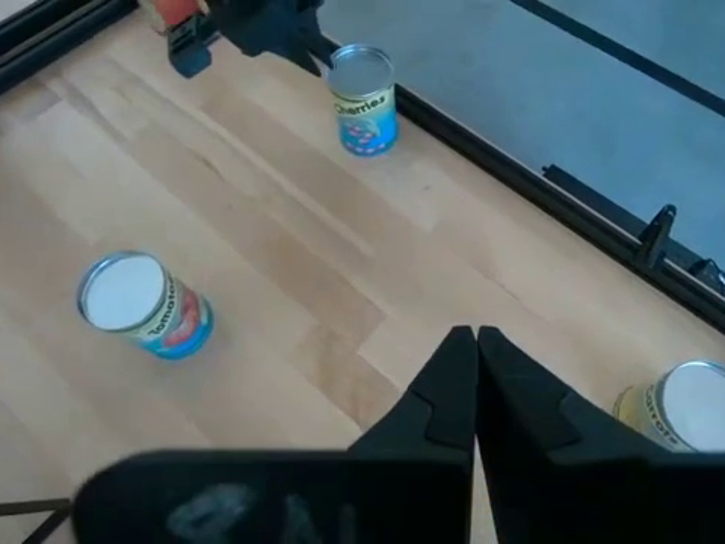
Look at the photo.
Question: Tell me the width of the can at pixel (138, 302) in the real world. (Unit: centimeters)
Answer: ~6.1 cm

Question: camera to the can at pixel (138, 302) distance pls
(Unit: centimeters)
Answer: ~38.6 cm

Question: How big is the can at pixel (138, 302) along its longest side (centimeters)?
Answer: ~11.4 cm

